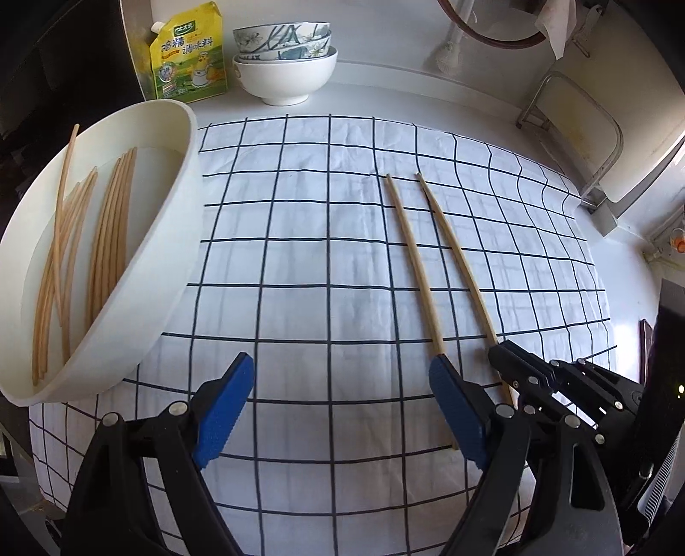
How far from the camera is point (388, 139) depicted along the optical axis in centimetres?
24.5

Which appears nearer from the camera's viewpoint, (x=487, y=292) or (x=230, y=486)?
(x=230, y=486)

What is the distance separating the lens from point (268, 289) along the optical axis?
177 mm

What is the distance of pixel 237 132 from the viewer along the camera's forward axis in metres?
0.23

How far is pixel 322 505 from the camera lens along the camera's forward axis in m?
0.12

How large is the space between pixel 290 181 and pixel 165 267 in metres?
0.14

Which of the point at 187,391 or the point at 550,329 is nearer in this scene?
the point at 187,391

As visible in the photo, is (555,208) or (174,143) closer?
(174,143)

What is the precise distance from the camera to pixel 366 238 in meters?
0.20

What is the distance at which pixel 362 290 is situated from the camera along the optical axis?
0.18 meters

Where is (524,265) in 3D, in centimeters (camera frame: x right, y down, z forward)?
(17.9, -2.1, 21.3)

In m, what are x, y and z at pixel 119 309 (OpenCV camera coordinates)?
(-0.102, 0.010, 0.087)

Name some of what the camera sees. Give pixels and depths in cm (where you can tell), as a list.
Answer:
- white basin (176, 240): 12.3 cm
- yellow seasoning pouch (189, 56)
- checked cloth (300, 265): 18.7 cm

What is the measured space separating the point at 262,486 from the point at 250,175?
0.25 metres

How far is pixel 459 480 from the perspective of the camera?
0.435 feet

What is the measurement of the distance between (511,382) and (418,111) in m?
0.37

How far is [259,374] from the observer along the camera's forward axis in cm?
15.3

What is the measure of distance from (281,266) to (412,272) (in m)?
0.10
